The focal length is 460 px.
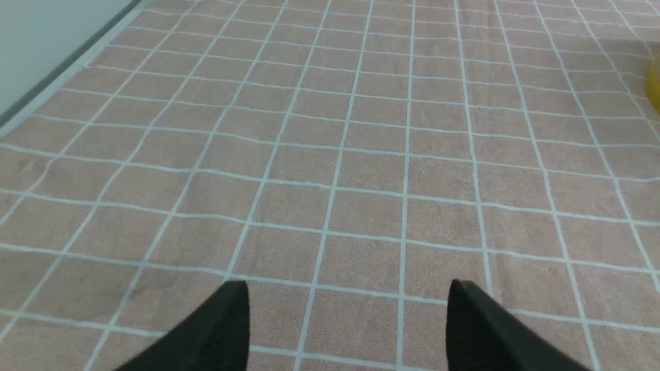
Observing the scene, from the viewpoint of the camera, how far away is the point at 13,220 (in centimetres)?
28.4

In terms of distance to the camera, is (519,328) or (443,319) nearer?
(519,328)

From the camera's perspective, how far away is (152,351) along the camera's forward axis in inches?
3.20

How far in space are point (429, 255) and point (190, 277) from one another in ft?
0.449

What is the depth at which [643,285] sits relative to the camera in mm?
264

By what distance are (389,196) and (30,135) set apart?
0.268 metres

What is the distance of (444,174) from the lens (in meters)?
0.327

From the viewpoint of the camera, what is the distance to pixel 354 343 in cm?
23.2

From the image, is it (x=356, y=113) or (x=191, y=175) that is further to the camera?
(x=356, y=113)

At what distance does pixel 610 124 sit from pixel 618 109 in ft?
0.088

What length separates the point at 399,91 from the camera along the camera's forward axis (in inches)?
15.95

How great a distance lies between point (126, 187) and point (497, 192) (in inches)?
9.74

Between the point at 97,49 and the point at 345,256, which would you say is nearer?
the point at 345,256

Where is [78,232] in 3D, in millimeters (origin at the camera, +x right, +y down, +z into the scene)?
(-152, 25, 280)

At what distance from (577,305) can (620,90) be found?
0.837 feet

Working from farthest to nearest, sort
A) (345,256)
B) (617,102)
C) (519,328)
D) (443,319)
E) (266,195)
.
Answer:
(617,102) → (266,195) → (345,256) → (443,319) → (519,328)

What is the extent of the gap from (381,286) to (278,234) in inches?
2.78

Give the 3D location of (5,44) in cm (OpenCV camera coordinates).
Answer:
(-27.3, -12.3, 38.7)

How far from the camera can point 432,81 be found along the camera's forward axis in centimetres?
42.0

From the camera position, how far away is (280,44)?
46.4cm

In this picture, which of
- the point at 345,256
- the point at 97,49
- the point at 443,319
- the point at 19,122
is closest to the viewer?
the point at 443,319

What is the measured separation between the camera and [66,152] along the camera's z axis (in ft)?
1.092

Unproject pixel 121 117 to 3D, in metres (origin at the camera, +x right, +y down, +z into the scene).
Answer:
(-0.165, -0.058, 0.366)
